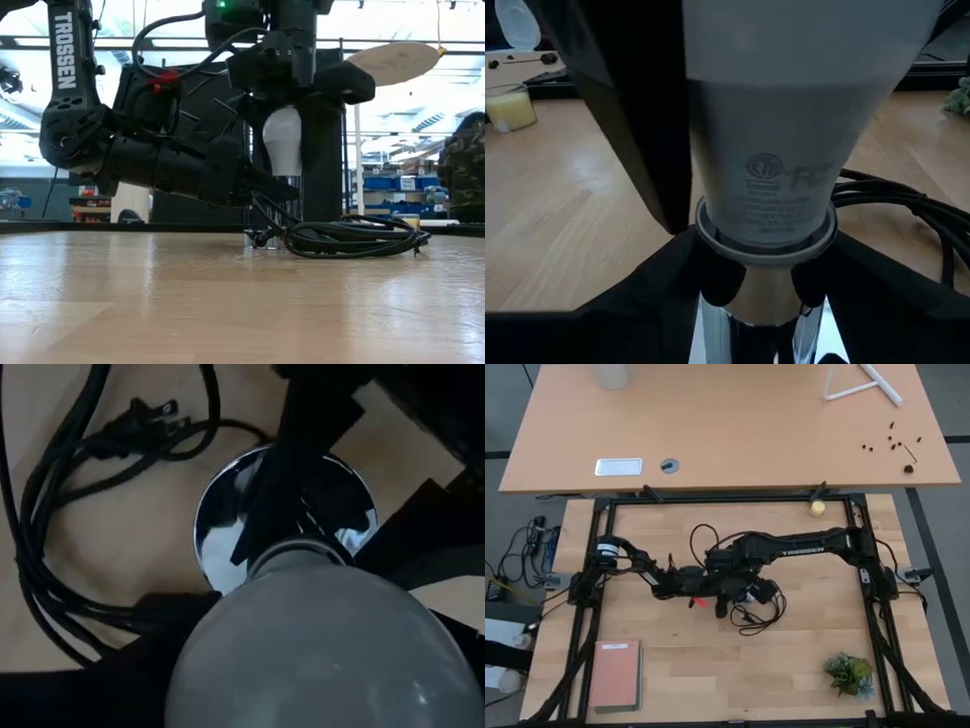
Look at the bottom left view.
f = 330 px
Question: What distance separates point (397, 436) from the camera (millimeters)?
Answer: 163

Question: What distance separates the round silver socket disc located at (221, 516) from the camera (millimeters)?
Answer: 174

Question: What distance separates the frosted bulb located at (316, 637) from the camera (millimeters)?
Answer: 53

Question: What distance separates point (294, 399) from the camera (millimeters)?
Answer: 90

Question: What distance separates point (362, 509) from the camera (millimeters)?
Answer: 170

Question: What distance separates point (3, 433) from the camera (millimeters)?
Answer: 166

